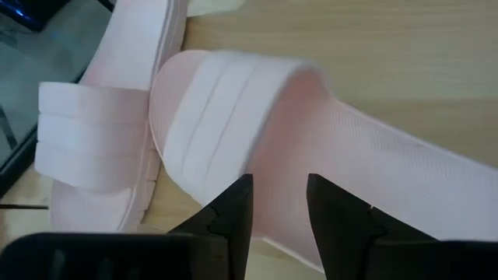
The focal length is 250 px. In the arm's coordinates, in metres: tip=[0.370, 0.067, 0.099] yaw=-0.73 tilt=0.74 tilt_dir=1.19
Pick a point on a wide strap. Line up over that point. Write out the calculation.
Wide strap: at (92, 120)
Where the gripper would land: (293, 199)
Error right in the picture ~ -0.141 m
Error up in the picture ~ 0.058 m
Picture right, in the arm's axes = (cos(yaw), sin(yaw)) = (cos(-0.73), sin(-0.73)) = (0.745, -0.667)
Picture up, in the arm's axes = (-sin(yaw), cos(yaw)) = (0.667, 0.745)
Move = error right * picture right + error up * picture up = -0.141 * (0.745, -0.667) + 0.058 * (0.667, 0.745) = (-0.066, 0.137) m
Goal = tip + move = (0.370, 0.067) + (-0.066, 0.137) = (0.304, 0.204) m
Distance to move = sqrt((-0.066)**2 + 0.137**2) = 0.152 m
Lined up before moving (within 0.02 m)? 0.152 >= 0.02, so no
